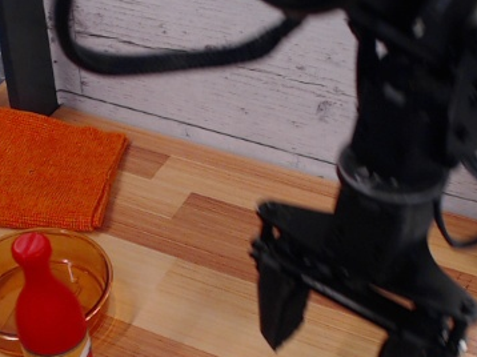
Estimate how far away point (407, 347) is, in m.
0.329
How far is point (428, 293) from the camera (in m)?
0.322
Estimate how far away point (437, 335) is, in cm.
33.1
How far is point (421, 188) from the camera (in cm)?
29.6
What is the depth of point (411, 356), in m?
0.330
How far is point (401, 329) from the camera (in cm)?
33.1
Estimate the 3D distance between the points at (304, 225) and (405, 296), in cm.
5.4
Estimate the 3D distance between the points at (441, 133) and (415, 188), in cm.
2.2
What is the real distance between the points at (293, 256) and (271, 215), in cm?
2.1
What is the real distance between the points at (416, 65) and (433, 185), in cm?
4.4
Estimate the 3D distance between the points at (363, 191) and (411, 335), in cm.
6.7
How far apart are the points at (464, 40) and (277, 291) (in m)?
0.142
